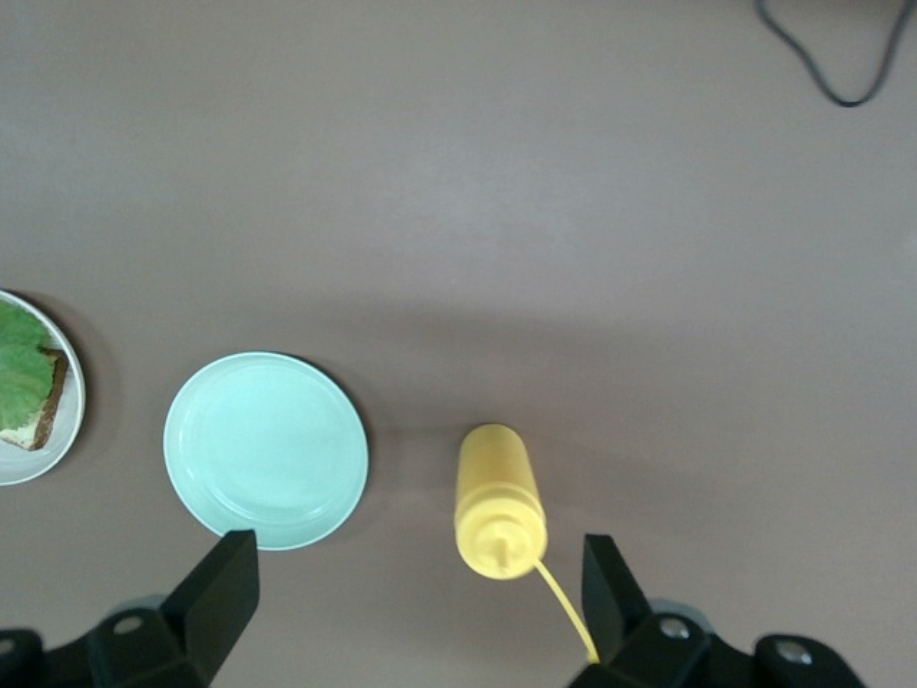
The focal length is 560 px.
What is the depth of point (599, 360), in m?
0.52
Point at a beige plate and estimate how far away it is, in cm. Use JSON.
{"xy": [68, 416], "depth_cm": 54.5}
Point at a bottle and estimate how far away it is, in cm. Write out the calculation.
Location: (499, 502)
Opposite edges: (470, 568), (547, 541)
Size in the image = √((547 - 470)² + (568 - 541)²) = 82 px
Actual size ≈ 5.6 cm
Depth = focal length · actual size / size in the image = 560 · 5.6 / 82 = 38.2 cm
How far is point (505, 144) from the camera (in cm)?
49.4
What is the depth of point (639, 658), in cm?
9.6
